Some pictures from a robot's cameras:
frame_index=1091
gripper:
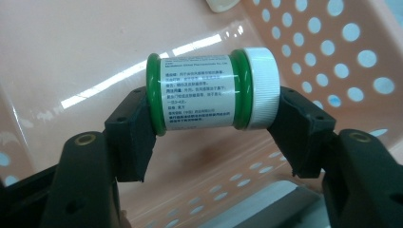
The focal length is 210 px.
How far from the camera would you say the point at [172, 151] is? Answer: The distance between the camera and the point at [172, 151] comes out to 151 mm.
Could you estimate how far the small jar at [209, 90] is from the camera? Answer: The depth of the small jar at [209, 90] is 83 mm.
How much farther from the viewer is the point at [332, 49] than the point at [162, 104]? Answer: Compared with the point at [162, 104], the point at [332, 49] is farther from the lens by 32 mm.
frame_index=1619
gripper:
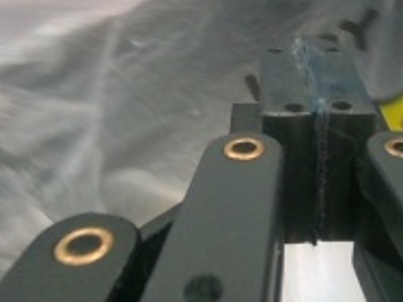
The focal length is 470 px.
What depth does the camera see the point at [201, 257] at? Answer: Along the camera's viewing axis, the point at [201, 257] is 58 mm out.
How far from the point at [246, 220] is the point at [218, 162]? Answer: The point at [218, 162] and the point at [246, 220] are 15 mm apart.
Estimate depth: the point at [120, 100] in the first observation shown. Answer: The camera is separated from the point at [120, 100] in the first observation shown by 154 mm.
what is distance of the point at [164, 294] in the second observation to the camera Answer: Looking through the camera, the point at [164, 294] in the second observation is about 54 mm away.
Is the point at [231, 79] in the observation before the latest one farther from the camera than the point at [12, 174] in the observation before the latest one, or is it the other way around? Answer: Between the point at [231, 79] in the observation before the latest one and the point at [12, 174] in the observation before the latest one, the more distant from the lens is the point at [12, 174] in the observation before the latest one.
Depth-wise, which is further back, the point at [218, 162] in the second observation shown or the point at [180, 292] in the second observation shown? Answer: Ranking the point at [218, 162] in the second observation shown and the point at [180, 292] in the second observation shown by depth, the farther comes out as the point at [218, 162] in the second observation shown.
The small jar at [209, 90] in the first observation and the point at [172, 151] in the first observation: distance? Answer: The vector from the small jar at [209, 90] in the first observation to the point at [172, 151] in the first observation has a length of 81 mm.
